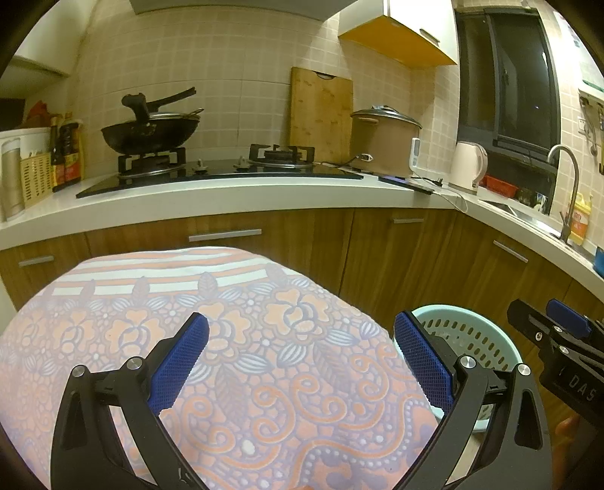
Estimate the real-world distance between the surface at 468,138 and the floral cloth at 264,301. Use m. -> 1.503 m
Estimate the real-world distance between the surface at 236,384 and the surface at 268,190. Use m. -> 0.333 m
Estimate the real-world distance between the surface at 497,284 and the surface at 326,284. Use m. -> 0.576 m
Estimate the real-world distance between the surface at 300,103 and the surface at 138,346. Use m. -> 0.997 m
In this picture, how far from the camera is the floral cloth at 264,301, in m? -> 0.290 m
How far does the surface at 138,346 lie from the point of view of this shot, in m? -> 0.190 m
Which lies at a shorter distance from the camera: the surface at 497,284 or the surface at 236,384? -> the surface at 236,384
